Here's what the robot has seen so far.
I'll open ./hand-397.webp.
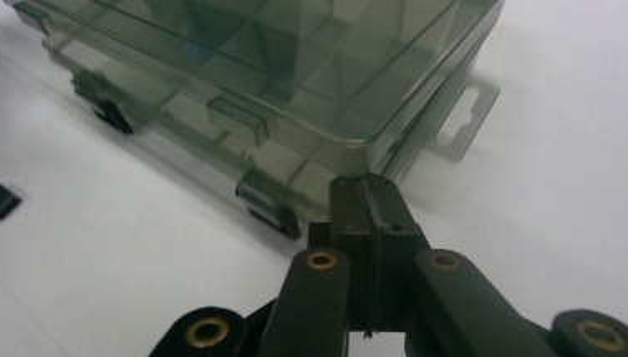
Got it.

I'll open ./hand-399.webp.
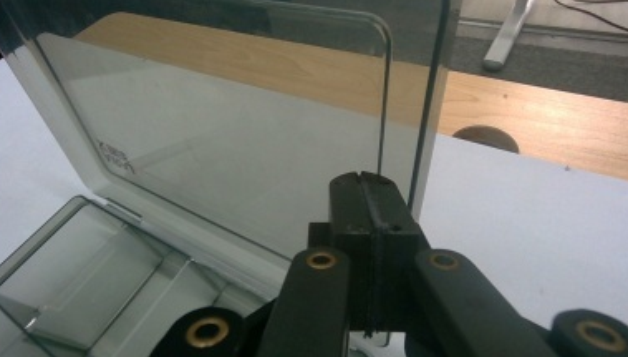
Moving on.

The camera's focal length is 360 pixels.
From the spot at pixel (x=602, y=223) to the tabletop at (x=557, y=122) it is 0.107 m.
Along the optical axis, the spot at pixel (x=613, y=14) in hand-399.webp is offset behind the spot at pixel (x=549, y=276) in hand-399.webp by 1.295 m.
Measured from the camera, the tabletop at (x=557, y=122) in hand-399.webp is 0.273 m away.
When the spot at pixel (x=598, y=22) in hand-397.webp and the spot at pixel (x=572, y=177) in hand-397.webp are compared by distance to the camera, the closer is the spot at pixel (x=572, y=177) in hand-397.webp.
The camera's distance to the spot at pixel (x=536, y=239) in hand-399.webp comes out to 0.197 m.
